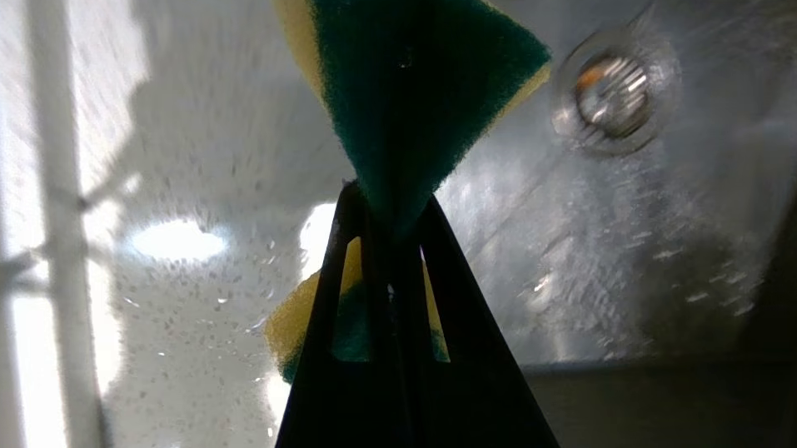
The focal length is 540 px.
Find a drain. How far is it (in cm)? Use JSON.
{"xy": [616, 80], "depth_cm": 52.5}
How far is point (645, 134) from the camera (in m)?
0.544
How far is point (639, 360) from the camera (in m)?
0.533
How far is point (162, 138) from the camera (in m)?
0.264
